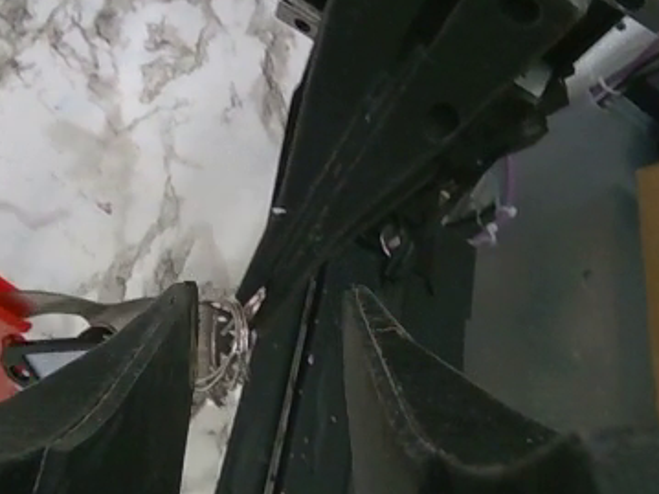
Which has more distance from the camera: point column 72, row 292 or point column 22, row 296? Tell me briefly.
It would be point column 72, row 292.
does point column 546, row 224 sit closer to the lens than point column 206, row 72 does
No.
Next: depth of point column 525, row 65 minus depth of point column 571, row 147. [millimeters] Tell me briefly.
I'd say -584 millimetres.
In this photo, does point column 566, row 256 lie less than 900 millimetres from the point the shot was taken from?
Yes.
